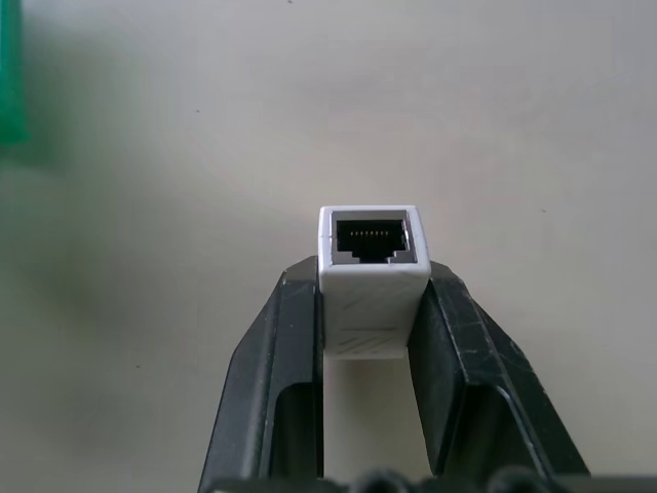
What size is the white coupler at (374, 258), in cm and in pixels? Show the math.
Physical size ≈ 3.4 cm
Endpoints: (374, 205), (374, 358)
Size in pixels = 358 - 205 = 153 px
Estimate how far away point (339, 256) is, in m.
0.076
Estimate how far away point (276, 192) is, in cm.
12.0
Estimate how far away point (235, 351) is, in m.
0.067
